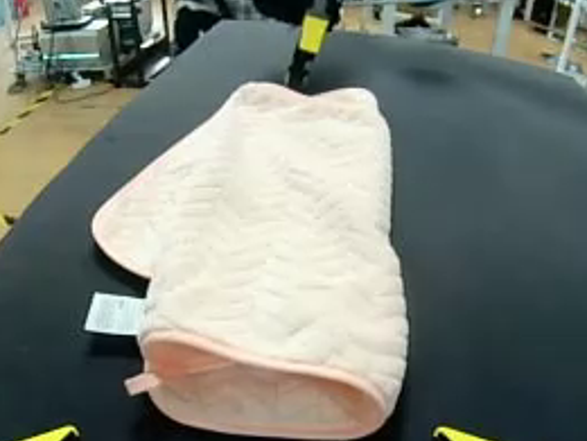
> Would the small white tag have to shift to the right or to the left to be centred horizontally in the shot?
Right
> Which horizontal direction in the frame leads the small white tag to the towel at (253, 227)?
Right
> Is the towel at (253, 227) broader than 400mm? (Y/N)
N
